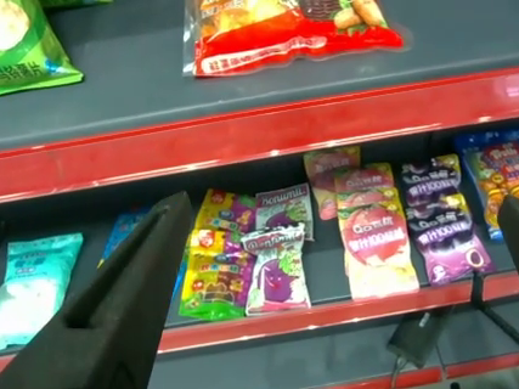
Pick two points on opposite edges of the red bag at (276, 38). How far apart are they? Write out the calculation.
Actual size ≈ 17.3 cm
Endpoints: (197, 38), (401, 38)
Apparent size = 401 - 197 = 204 px
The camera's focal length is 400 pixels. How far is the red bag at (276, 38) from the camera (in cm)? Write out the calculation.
Depth = focal length × actual size / apparent size = 400 × 17.3 / 204 = 33.9 cm
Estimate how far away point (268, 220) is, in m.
0.747
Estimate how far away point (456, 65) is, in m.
0.317
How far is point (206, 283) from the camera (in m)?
0.676
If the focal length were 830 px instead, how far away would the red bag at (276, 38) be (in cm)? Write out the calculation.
Depth = focal length × actual size / apparent size = 830 × 17.3 / 204 = 70.4 cm
